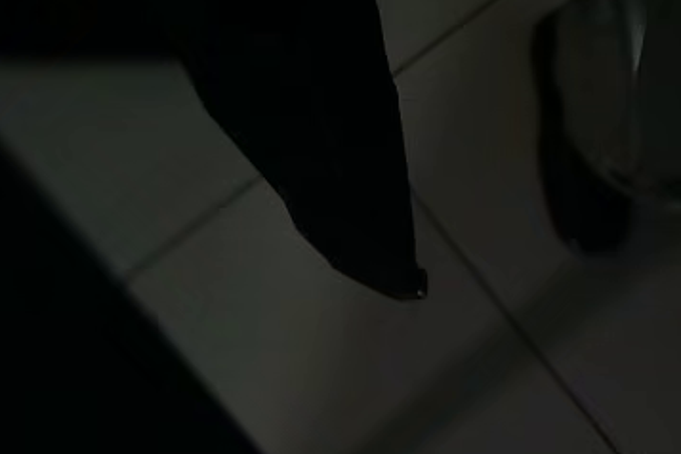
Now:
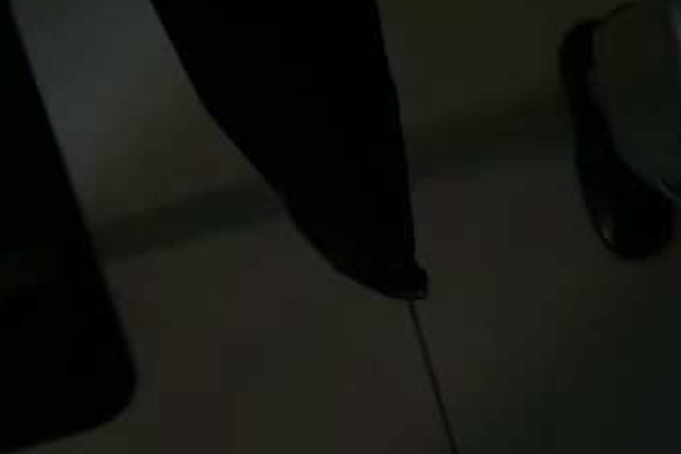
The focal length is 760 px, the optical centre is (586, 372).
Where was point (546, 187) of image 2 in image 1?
out of view
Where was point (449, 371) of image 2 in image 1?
out of view
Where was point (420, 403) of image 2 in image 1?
out of view
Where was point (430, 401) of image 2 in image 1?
out of view
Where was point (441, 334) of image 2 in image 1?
out of view
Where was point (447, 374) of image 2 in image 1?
out of view
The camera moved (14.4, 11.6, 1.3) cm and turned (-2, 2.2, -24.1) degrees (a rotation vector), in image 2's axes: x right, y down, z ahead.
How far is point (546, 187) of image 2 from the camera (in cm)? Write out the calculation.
Match in image 1: out of view, so can't triangulate
Estimated depth ≈ 64.4 cm
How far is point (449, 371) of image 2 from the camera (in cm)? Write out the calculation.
Match in image 1: out of view, so can't triangulate
Estimated depth ≈ 65.9 cm
